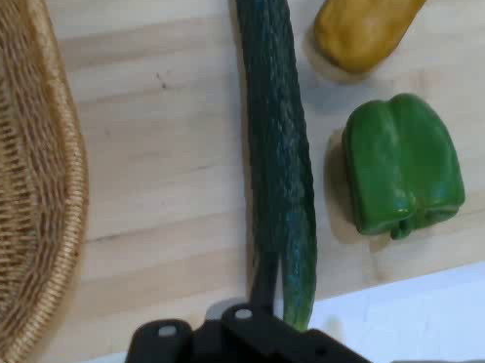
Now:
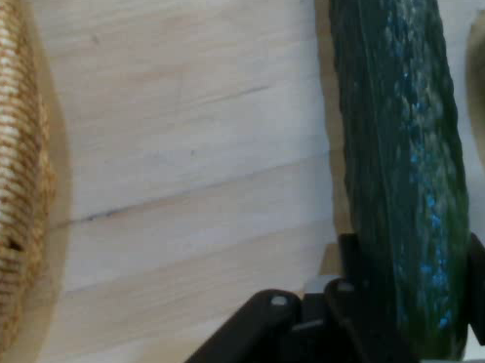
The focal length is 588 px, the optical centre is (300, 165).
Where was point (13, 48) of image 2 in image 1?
[81, 153]
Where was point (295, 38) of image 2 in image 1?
[227, 139]
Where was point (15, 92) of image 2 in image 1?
[82, 175]
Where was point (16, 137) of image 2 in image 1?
[81, 198]
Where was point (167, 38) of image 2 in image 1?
[151, 134]
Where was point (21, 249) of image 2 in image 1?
[79, 254]
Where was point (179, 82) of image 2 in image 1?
[156, 161]
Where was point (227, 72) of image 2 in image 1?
[186, 157]
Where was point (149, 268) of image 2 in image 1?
[133, 270]
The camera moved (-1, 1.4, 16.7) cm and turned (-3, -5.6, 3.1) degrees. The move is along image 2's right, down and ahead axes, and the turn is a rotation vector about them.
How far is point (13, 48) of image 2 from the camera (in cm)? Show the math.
Same point in image 1: (81, 153)
Lens distortion: small
Without the rotation = (81, 153) rotated by (3, 5.6, -3.1) degrees = (143, 133)
Shift in x = 143 - 13 = 130 px
Pixels from centre = 143 - 300 = -157 px
Depth = (focal length × move right - pixels from centre × move ahead) / shift = (588 × (-1) - (-157) × 16.7) / 130 = (-588 - (-2621.9)) / 130 = 2033.9 / 130 = 15.6 cm
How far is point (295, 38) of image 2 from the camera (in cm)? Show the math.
Same point in image 1: (227, 139)
Lens distortion: small
Without the rotation = (227, 139) rotated by (3, 5.6, -3.1) degrees = (283, 111)
Shift in y = 111 - 38 = 73 px
Pixels from centre = 111 - 165 = -54 px
Depth = (focal length × move down - pixels from centre × move ahead) / shift = (588 × 1.4 - (-54) × 16.7) / 73 = (823.2 - (-901.8)) / 73 = 1725 / 73 = 23.6 cm
